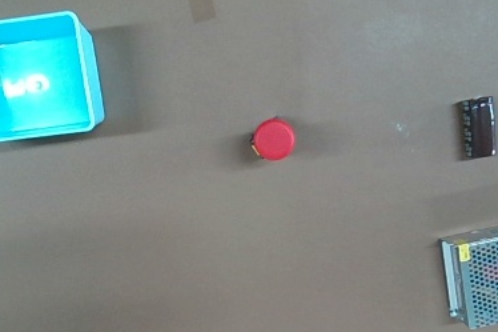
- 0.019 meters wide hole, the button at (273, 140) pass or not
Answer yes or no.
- no
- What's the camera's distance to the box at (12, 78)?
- Roughly 54.7 centimeters.
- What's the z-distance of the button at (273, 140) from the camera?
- Somewhere near 48.9 centimeters.
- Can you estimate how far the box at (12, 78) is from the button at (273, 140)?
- Around 29.0 centimeters, point to point.
